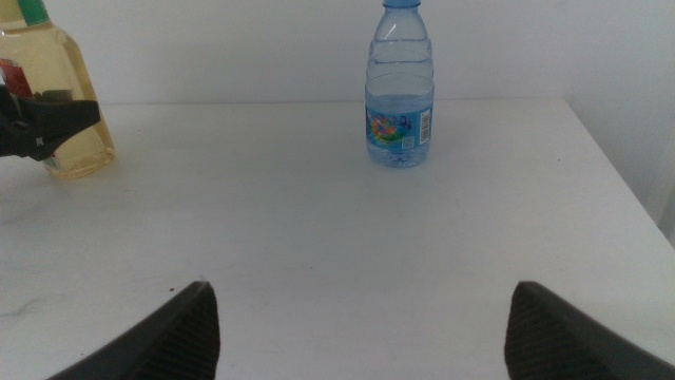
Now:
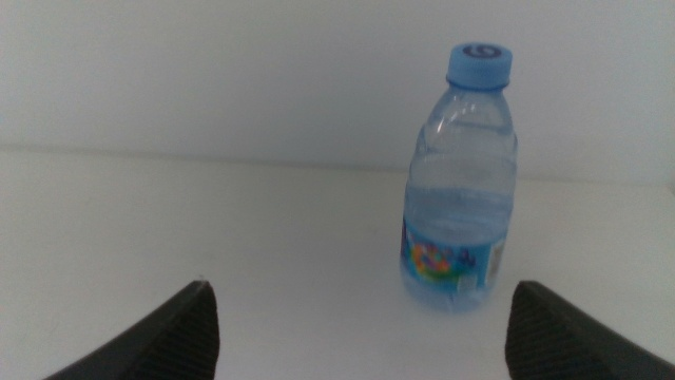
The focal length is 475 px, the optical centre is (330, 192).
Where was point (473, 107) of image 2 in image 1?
[400, 21]
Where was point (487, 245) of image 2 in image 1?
[418, 113]
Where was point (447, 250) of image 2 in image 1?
[393, 118]
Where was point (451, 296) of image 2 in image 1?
[400, 154]
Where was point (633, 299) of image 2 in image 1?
[524, 154]
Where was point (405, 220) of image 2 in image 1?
[365, 106]
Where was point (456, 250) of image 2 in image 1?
[398, 117]
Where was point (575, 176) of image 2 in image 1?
[496, 93]
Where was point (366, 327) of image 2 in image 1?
[344, 179]
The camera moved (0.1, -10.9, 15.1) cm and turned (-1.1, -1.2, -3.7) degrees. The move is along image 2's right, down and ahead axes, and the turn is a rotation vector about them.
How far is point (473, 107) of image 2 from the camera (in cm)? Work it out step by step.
Match in image 1: (400, 21)
Lens distortion: small
With the camera's turn undone = (400, 21) rotated by (1.1, 1.2, 3.7) degrees = (422, 15)
Disparity in y = 15 - 107 = -92 px
Pixels from centre = 15 - 192 = -177 px
Depth = (focal length * move down - pixels from centre * move ahead) / disparity = (475 * (-10.9) - (-177) * 15.1) / (-92) = (-5177.5 - (-2672.7)) / (-92) = -2504.8 / (-92) = 27.2 cm
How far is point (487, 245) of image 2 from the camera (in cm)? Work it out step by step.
Match in image 1: (418, 113)
Lens distortion: small
With the camera's turn undone = (418, 113) rotated by (1.1, 1.2, 3.7) degrees = (434, 109)
Disparity in y = 109 - 245 = -136 px
Pixels from centre = 109 - 192 = -83 px
Depth = (focal length * move down - pixels from centre * move ahead) / disparity = (475 * (-10.9) - (-83) * 15.1) / (-136) = (-5177.5 - (-1253.3)) / (-136) = -3924.2 / (-136) = 28.9 cm
